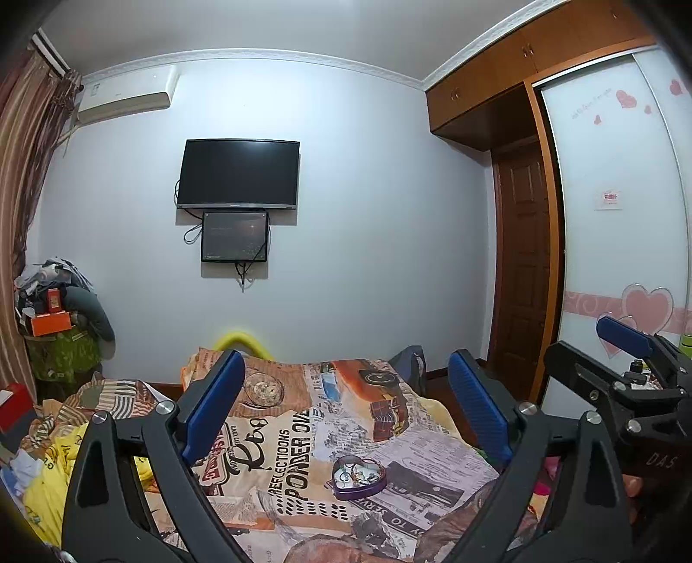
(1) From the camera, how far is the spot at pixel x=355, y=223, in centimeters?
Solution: It's roughly 172.6 centimeters from the lens.
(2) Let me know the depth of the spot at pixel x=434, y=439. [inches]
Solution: 20.3 inches, roughly.
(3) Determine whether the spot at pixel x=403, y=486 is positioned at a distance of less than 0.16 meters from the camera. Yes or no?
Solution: no
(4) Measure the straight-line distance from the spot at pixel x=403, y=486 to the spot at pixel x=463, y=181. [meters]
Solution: I get 2.247 meters.
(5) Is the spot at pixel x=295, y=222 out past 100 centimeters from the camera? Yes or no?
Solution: yes
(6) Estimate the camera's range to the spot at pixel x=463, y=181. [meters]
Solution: Its depth is about 2.030 meters.
